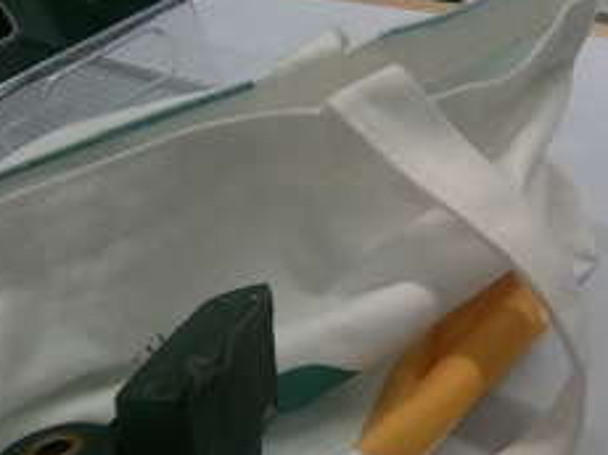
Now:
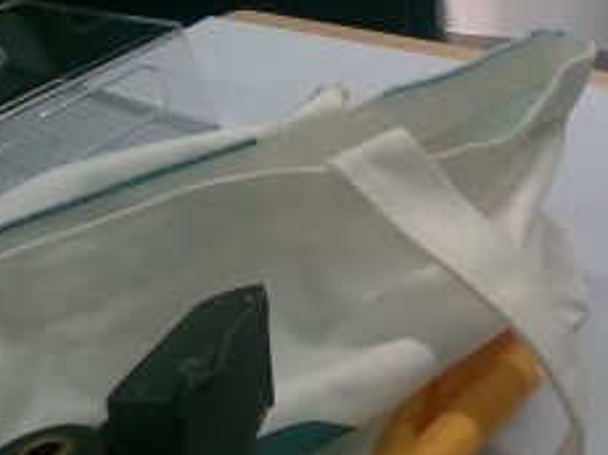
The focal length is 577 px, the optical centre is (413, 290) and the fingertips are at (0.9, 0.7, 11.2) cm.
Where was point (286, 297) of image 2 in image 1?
[288, 246]
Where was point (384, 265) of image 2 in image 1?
[386, 213]
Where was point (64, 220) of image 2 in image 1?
[63, 165]
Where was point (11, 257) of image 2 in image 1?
[12, 202]
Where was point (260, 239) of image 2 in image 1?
[259, 185]
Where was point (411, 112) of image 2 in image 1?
[410, 55]
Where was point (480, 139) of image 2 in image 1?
[480, 79]
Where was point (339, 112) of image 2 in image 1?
[337, 54]
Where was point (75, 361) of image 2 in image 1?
[80, 306]
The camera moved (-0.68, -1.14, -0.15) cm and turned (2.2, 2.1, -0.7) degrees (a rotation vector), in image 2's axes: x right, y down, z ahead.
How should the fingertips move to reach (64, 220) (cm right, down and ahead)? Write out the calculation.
Same point in image 1: (63, 165)
Lens distortion: small
With the camera's turn undone = (63, 165) rotated by (-2.2, -2.1, 0.7) degrees = (38, 181)
Shift in y = 181 - 220 = -39 px
Pixels from centre = 181 - 290 = -109 px
Depth = (focal length * move down - pixels from centre * move ahead) / shift = (577 * (-1.14) - (-109) * (-0.15)) / (-39) = (-657.78 - 16.35) / (-39) = -674.13 / (-39) = 17.3 cm
Right of the camera = (x - centre x) * depth / focal length = (64 - 413) * 17.3 / 577 = -10.5 cm
Down from the camera = (y - centre y) * depth / focal length = (220 - 290) * 17.3 / 577 = -2.1 cm
From the fingertips = (right, down, depth) - fingertips = (-10.5, -2.1, 17.3) - (0.9, 0.7, 11.2) = (-11.4, -2.8, 6.1) cm
Between the fingers? no
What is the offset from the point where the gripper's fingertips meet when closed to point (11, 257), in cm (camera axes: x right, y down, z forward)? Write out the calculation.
Same point in image 1: (12, 202)
Lens distortion: small
With the camera's turn undone = (12, 202) rotated by (-2.2, -2.1, 0.7) degrees = (-17, 217)
Shift in y = 217 - 257 = -40 px
Pixels from centre = 217 - 290 = -73 px
Depth = (focal length * move down - pixels from centre * move ahead) / shift = (577 * (-1.14) - (-73) * (-0.15)) / (-40) = (-657.78 - 10.95) / (-40) = -668.73 / (-40) = 16.7 cm
Right of the camera ~ -11.8 cm
Down from the camera ~ -0.9 cm
From the fingertips = (right, down, depth) - fingertips = (-11.8, -0.9, 16.7) - (0.9, 0.7, 11.2) = (-12.7, -1.6, 5.5) cm
Between the fingers? no
